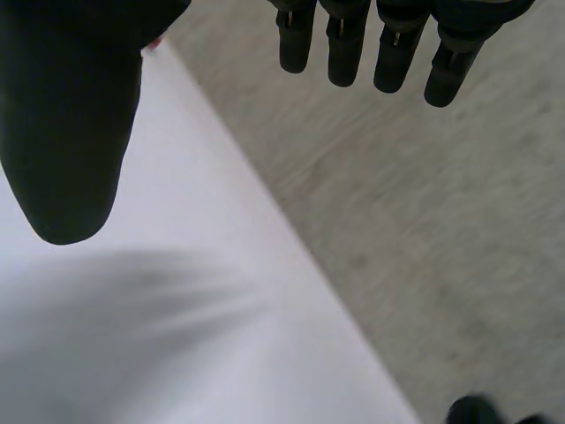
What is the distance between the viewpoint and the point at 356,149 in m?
0.642

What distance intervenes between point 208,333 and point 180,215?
0.129m

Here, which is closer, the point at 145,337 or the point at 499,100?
the point at 145,337

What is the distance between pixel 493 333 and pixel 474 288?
7.1 centimetres

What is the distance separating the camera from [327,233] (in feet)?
2.121

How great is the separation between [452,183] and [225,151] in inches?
15.52

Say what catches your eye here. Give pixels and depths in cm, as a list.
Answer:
- speckled grey wall [424,221]: 58.5 cm

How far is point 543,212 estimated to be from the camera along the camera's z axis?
521 millimetres

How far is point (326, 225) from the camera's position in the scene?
0.650 metres

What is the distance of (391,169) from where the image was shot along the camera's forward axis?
2.016 ft

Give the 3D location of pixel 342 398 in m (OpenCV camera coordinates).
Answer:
(0.069, 0.209, 0.381)

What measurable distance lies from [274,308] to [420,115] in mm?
431

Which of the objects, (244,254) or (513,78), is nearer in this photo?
(244,254)

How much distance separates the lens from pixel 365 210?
2.049 feet

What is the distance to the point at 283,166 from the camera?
0.695 meters

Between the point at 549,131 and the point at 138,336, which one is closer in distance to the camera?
the point at 138,336

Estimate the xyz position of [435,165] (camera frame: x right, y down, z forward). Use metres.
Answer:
(0.264, -0.074, 0.587)

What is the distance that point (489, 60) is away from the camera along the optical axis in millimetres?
570
